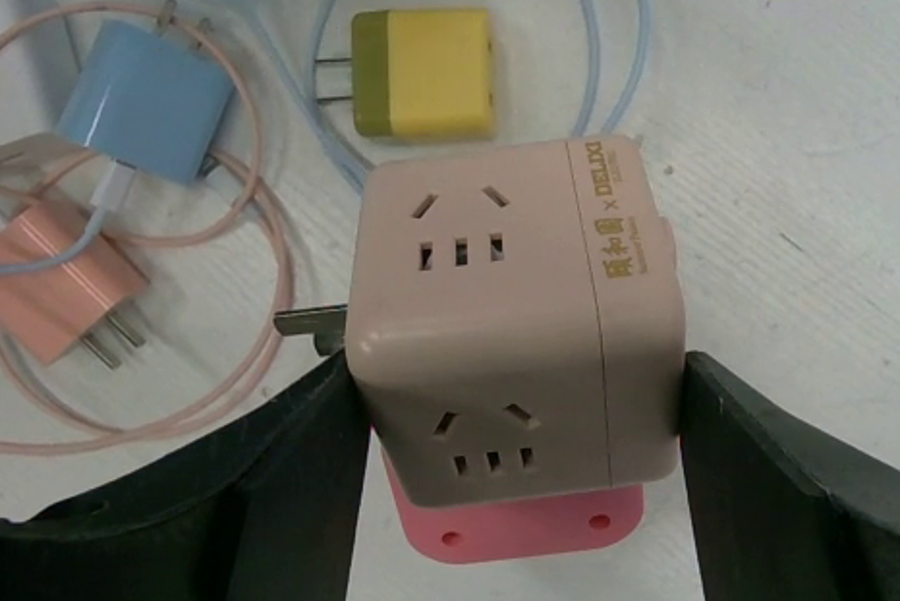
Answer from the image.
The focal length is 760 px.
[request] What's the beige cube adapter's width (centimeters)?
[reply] A grasp on the beige cube adapter requires a jaw opening of about 5.6 cm.
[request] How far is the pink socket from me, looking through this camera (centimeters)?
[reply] Measured from the camera, the pink socket is 17.5 cm away.
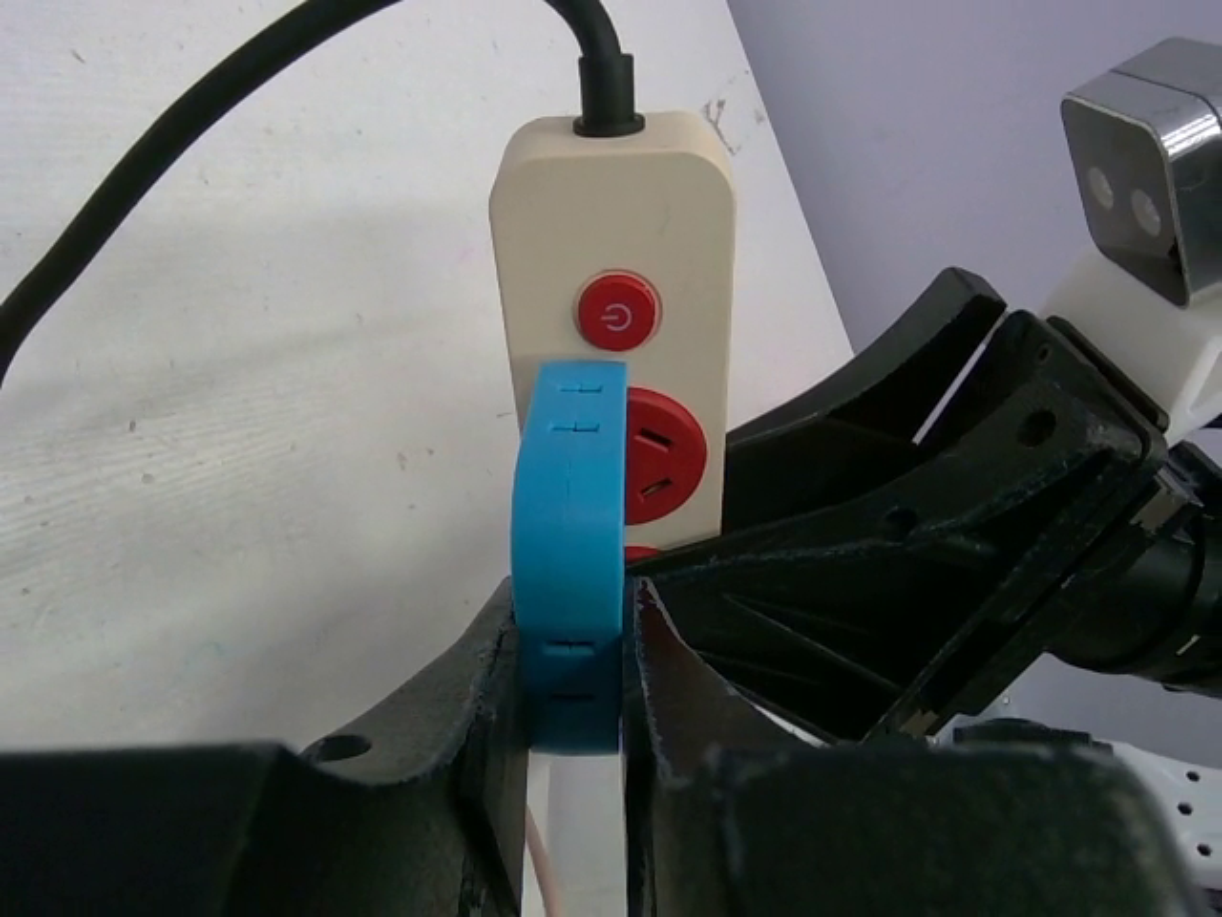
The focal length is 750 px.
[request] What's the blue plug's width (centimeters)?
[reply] A grasp on the blue plug requires a jaw opening of about 1.6 cm.
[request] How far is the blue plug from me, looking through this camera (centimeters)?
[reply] Measured from the camera, the blue plug is 10.8 cm away.
